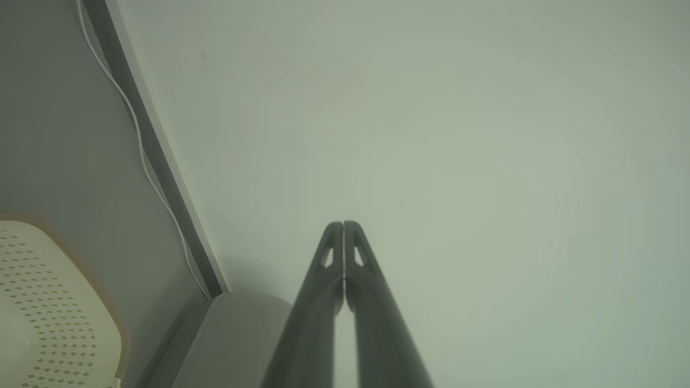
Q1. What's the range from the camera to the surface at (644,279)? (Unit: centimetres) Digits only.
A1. 79.5

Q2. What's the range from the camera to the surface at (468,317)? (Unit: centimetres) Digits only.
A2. 92.5

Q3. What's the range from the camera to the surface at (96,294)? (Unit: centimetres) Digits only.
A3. 37.5

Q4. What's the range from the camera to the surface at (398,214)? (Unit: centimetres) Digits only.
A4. 76.2

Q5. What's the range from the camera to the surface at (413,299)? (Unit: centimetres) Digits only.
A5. 90.8

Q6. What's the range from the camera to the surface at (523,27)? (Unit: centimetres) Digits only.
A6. 54.4

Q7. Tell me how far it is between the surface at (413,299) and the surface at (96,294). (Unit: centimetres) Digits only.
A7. 81.3

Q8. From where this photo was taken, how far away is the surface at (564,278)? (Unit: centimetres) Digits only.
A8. 81.6

